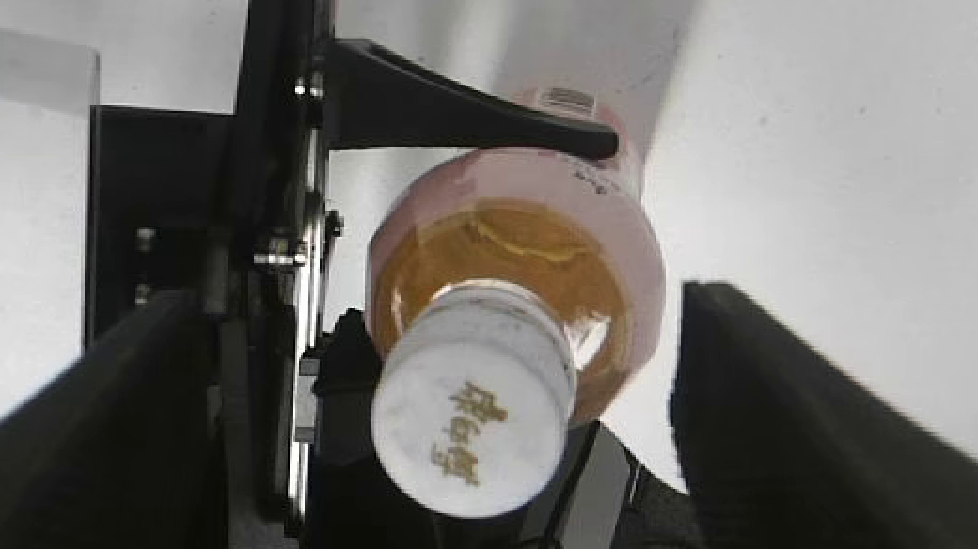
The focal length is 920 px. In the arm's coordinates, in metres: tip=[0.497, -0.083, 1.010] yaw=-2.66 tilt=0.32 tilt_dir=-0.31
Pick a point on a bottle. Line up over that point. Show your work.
Bottle: at (516, 271)
Where the gripper would land: (464, 314)
Offset right in the picture ≈ 0.004 m
Offset up in the picture ≈ -0.004 m
Picture right, in the arm's axes = (cos(yaw), sin(yaw)) = (cos(-2.66), sin(-2.66)) = (-0.886, -0.463)
Picture up, in the arm's axes = (-sin(yaw), cos(yaw)) = (0.463, -0.886)
Move = offset right * picture right + offset up * picture up = 0.004 * (-0.886, -0.463) + (-0.004) * (0.463, -0.886) = (-0.005, 0.002) m
Target = tip + move = (0.497, -0.083) + (-0.005, 0.002) = (0.492, -0.081) m
Distance to move = sqrt((-0.005)^2 + 0.002^2) = 0.005 m
Lined up already (within 0.02 m)? 0.005 < 0.02, so yes
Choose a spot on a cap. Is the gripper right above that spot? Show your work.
Cap: at (478, 382)
Where the gripper would land: (464, 314)
Offset right in the picture ≈ 0.004 m
Offset up in the picture ≈ -0.008 m
Picture right, in the arm's axes = (cos(yaw), sin(yaw)) = (cos(-2.66), sin(-2.66)) = (-0.886, -0.463)
Picture up, in the arm's axes = (-sin(yaw), cos(yaw)) = (0.463, -0.886)
Move = offset right * picture right + offset up * picture up = 0.004 * (-0.886, -0.463) + (-0.008) * (0.463, -0.886) = (-0.007, 0.005) m
Target = tip + move = (0.497, -0.083) + (-0.007, 0.005) = (0.490, -0.078) m
Distance to move = sqrt((-0.007)^2 + 0.005^2) = 0.009 m
Lined up (within 0.02 m)? 0.009 < 0.02, so yes
